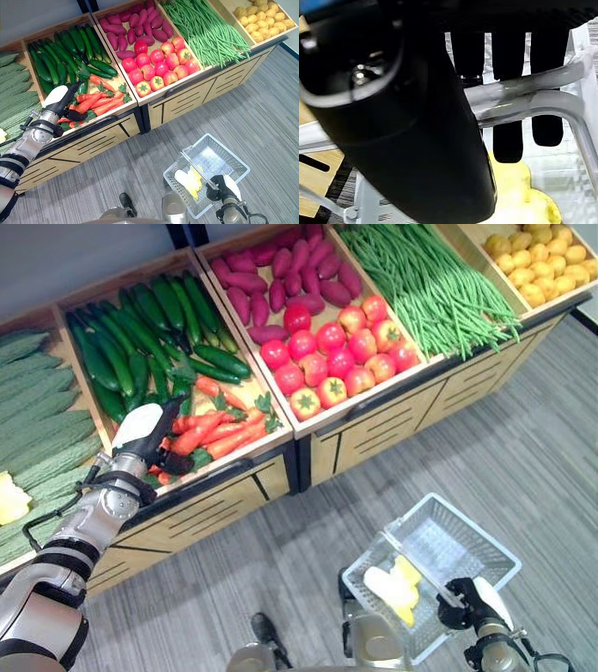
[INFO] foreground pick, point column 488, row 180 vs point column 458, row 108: point column 458, row 108
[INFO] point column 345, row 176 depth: 75.5 cm
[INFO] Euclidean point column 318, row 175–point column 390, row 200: 66.3 cm
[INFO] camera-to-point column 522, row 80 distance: 9.8 cm
